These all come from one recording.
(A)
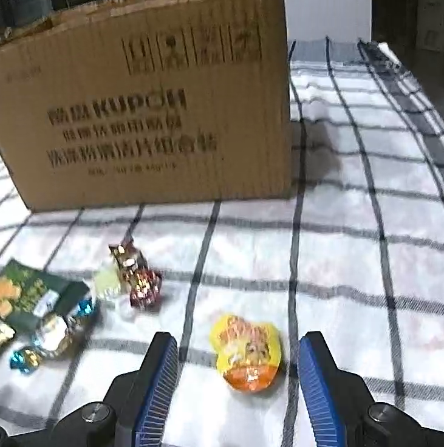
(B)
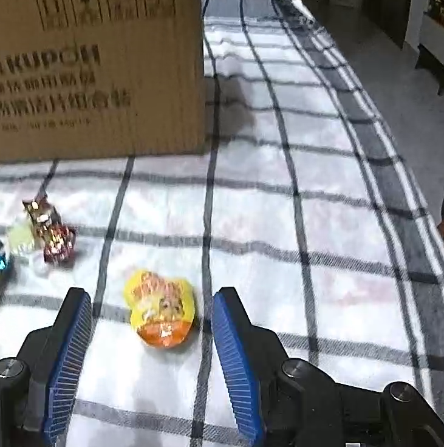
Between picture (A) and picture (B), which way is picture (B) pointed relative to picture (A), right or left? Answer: right
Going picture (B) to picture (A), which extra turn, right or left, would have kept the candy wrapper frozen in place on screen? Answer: right
